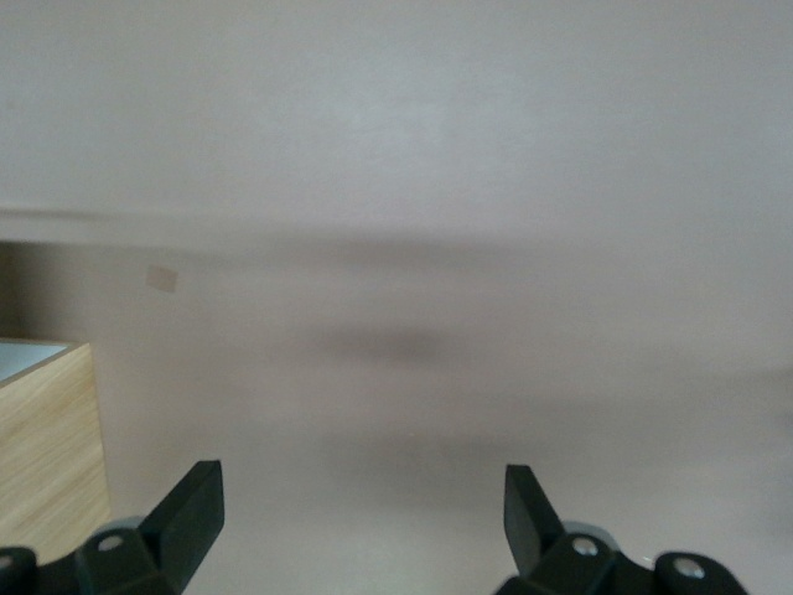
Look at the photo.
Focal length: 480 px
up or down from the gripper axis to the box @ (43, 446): down
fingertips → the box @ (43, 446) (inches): 16.4
